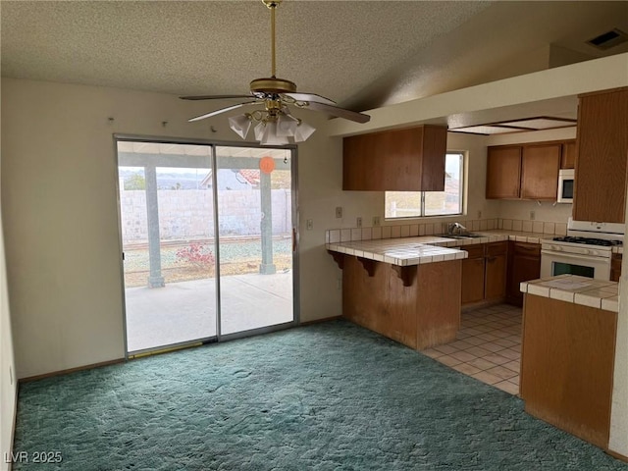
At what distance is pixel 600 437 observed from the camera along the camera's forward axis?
8.01 ft

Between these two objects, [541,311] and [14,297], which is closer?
[541,311]

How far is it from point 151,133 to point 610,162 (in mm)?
3367

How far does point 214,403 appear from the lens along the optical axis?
9.71ft

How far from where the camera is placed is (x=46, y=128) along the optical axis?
3238 millimetres

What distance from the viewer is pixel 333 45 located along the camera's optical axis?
3.26m

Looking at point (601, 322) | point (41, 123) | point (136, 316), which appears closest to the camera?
point (601, 322)

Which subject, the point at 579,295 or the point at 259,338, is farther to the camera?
the point at 259,338

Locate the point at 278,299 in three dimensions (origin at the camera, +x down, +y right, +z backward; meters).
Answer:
(0.69, -0.38, -4.56)

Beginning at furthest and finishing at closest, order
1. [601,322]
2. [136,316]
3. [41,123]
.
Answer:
[136,316], [41,123], [601,322]

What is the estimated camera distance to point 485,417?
109 inches

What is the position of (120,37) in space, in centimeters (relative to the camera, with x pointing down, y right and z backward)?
(-131, -128, -281)

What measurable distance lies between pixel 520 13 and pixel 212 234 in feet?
10.2

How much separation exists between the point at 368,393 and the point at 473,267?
261cm

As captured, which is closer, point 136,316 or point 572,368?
point 572,368

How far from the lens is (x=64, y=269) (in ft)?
11.1

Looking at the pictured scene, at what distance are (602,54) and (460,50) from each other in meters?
1.47

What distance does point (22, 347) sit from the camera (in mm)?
3283

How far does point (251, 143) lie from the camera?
13.6 ft

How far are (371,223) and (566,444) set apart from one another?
298cm

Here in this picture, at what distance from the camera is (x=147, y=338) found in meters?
3.88

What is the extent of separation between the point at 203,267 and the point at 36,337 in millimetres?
1425

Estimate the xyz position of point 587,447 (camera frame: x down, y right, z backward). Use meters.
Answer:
(1.22, 1.57, -2.44)
